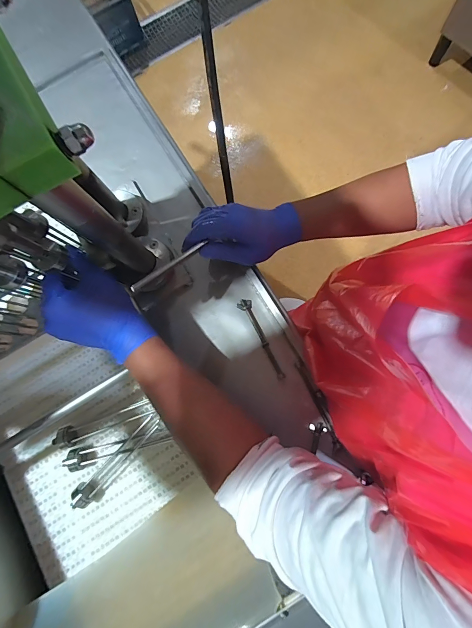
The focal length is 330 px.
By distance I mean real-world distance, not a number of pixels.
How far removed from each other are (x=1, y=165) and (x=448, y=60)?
2108 millimetres

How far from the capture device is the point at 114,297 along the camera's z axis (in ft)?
1.296

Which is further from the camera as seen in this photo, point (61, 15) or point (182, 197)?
point (61, 15)

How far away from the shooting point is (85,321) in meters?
0.390

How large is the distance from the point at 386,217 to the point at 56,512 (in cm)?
71.9

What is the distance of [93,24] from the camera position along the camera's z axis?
0.572 metres

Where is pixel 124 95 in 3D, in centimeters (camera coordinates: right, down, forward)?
(-19.2, -37.9, 54.4)

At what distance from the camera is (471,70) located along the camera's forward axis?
1.484 meters

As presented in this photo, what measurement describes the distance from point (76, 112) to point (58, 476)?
2.112 feet

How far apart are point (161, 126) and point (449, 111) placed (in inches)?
64.71

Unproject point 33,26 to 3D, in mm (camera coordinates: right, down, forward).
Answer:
(-380, -543, 589)

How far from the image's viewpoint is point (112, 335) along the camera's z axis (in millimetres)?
397

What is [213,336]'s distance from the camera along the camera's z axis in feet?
1.580

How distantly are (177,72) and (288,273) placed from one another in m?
1.314

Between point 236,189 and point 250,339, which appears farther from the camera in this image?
point 236,189

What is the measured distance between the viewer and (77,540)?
0.604 metres

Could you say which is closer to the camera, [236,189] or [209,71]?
[209,71]

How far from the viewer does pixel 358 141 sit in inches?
58.71

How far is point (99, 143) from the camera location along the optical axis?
0.539 metres

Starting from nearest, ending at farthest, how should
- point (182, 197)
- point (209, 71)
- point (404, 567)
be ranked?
point (404, 567) → point (209, 71) → point (182, 197)

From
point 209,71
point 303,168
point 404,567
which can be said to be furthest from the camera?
point 303,168

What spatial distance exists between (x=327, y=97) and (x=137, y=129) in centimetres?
149.6

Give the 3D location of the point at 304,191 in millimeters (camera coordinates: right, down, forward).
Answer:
(317, -574, 1469)
